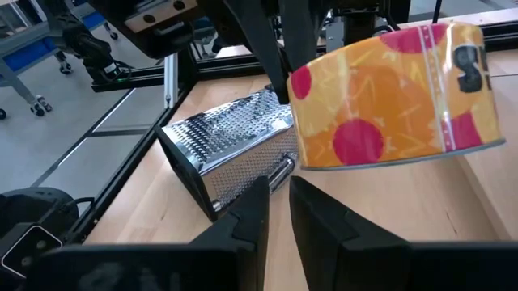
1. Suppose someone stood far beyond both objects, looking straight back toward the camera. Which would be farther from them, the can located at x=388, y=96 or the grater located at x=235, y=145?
the can
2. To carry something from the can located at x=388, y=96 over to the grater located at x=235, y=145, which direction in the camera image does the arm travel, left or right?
left
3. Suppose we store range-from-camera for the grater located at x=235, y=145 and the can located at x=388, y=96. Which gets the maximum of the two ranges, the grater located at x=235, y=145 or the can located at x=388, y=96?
the grater
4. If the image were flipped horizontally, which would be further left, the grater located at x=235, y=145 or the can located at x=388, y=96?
the can
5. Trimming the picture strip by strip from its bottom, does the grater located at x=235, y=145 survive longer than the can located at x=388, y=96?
no
